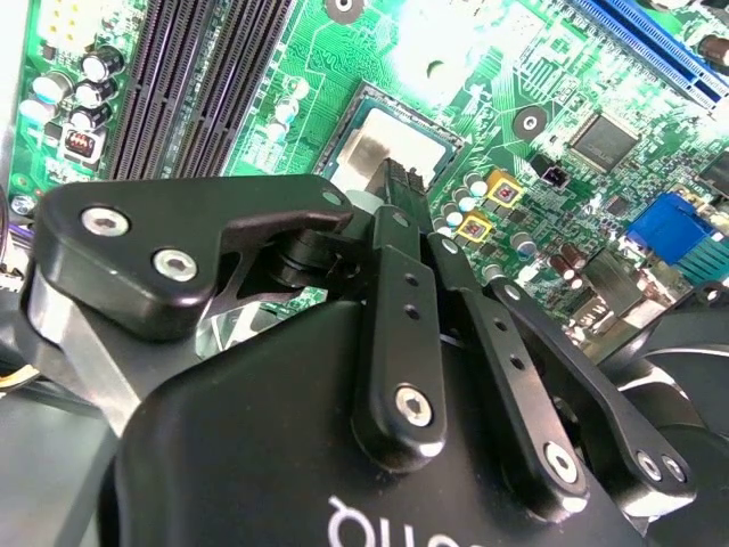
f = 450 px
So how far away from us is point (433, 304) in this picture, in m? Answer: ~0.094 metres
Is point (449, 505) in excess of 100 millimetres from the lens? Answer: nope
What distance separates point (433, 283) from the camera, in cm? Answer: ~10.1 centimetres
